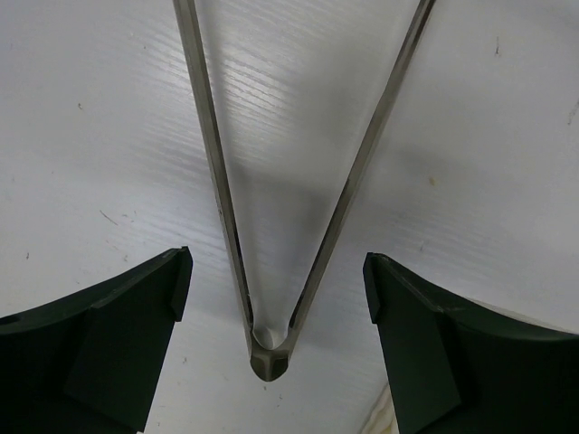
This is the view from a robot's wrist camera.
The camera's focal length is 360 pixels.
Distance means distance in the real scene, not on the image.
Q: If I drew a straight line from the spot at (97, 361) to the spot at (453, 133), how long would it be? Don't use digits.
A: Six inches
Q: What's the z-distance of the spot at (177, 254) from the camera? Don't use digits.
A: Six inches
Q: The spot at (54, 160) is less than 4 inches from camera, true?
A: Nope
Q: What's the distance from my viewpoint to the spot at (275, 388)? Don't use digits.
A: Eight inches
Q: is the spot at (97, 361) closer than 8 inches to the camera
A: Yep
